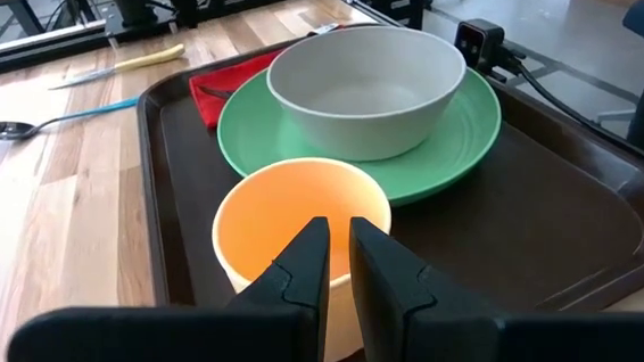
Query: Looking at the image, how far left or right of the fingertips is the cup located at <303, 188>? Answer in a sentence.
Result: The horizontal offset in the image from the tool tip to the cup located at <303, 188> is 14 mm to the left.
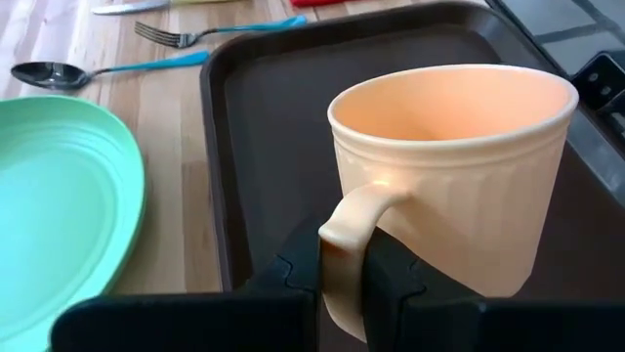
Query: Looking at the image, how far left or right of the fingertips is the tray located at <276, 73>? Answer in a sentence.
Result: The horizontal offset in the image from the tool tip to the tray located at <276, 73> is 54 mm to the left.
